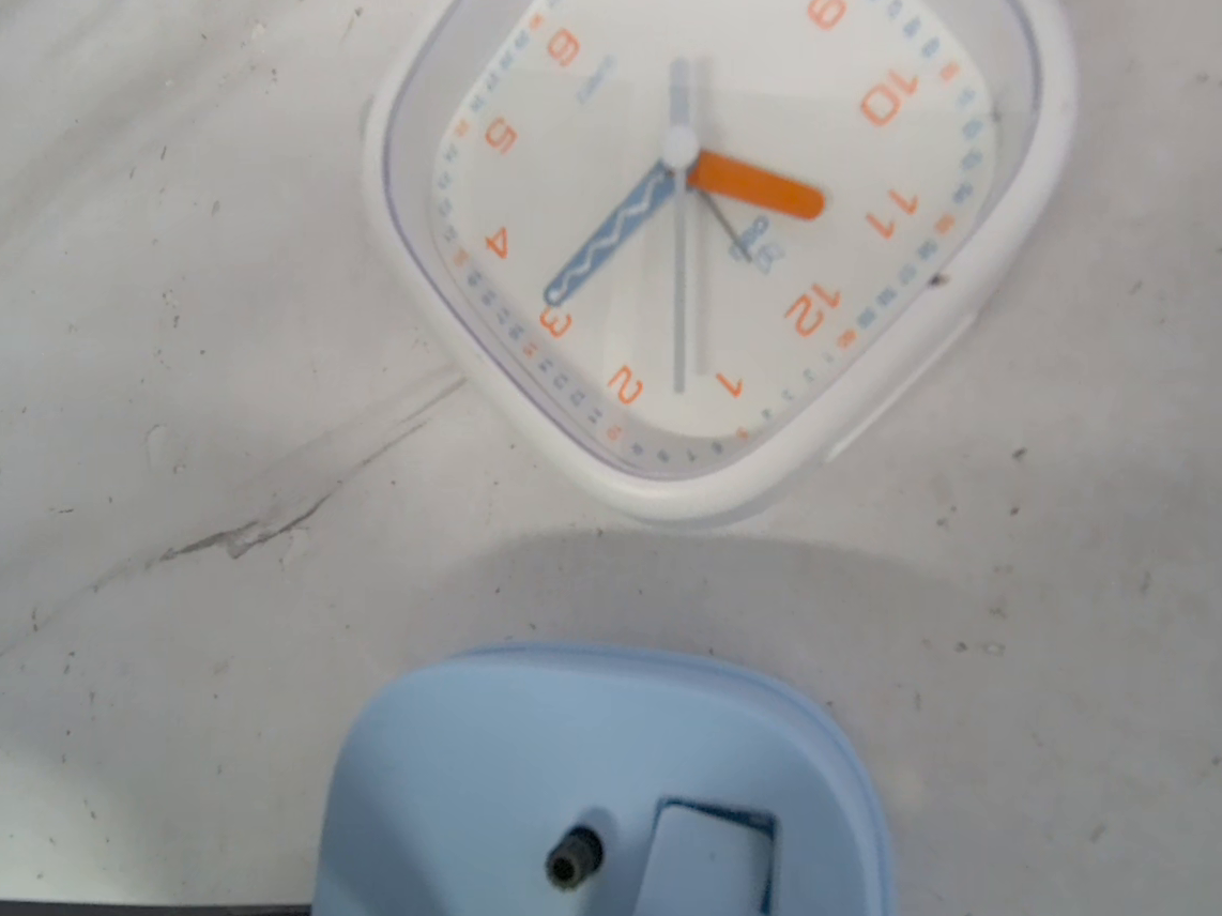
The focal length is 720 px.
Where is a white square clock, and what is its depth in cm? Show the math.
Pixel: (714, 159)
Edges: (380, 232), (1028, 232)
Size in the image = 1028 - 380 = 648 px
Physical size: about 9.4 cm
Distance from the camera = focal length * physical size / size in the image = 720 * 9.4 / 648 = 10.4 cm
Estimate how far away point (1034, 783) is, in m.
0.12
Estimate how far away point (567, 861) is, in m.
0.10
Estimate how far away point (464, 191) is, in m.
0.12
